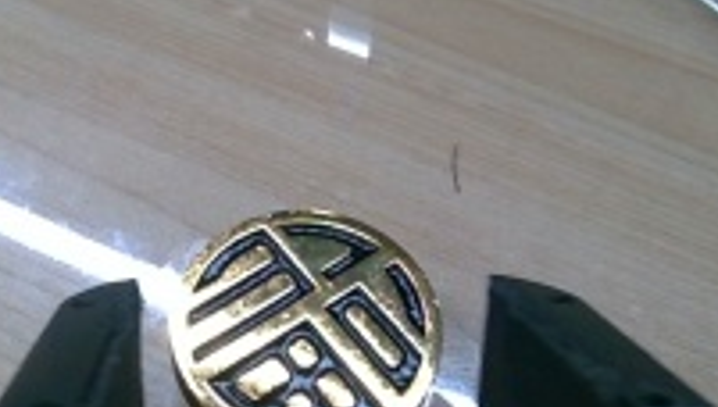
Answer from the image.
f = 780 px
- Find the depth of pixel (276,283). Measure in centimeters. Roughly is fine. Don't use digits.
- Nine centimetres
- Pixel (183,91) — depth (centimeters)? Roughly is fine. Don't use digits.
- Fifteen centimetres
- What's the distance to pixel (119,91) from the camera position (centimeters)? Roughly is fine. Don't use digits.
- Fifteen centimetres
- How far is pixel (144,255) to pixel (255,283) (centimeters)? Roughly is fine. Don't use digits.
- Four centimetres
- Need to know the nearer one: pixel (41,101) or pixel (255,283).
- Pixel (255,283)
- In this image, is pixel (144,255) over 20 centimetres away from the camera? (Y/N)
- N
